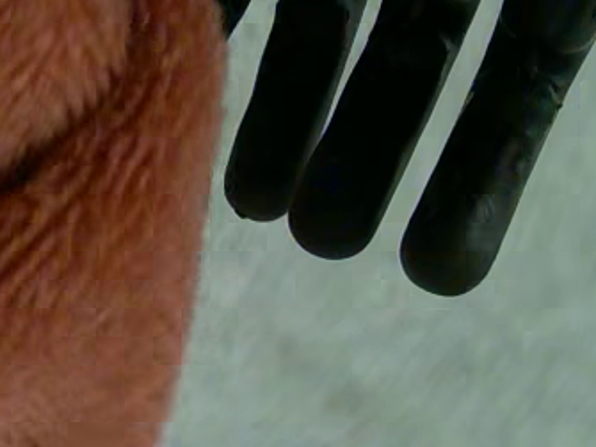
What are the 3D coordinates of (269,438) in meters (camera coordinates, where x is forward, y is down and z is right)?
(0.646, 0.202, -0.027)

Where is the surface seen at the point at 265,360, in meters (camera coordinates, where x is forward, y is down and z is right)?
(0.645, 0.127, -0.030)

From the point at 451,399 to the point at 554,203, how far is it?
190 millimetres

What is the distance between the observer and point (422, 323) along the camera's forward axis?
2.063 ft

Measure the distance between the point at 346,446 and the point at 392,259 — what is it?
0.579 feet

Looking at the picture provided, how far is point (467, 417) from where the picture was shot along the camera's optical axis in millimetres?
625

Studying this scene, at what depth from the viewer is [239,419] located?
0.649m

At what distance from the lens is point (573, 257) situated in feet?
2.015

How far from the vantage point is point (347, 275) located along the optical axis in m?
0.636

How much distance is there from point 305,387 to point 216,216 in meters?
0.177

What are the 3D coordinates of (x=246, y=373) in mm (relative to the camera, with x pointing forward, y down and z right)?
(647, 140, -49)

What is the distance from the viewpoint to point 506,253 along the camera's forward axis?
0.620 metres

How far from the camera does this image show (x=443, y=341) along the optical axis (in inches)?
24.67

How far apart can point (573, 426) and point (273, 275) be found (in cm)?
29.1

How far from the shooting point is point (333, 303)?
63.7 centimetres

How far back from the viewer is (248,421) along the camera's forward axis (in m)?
0.648
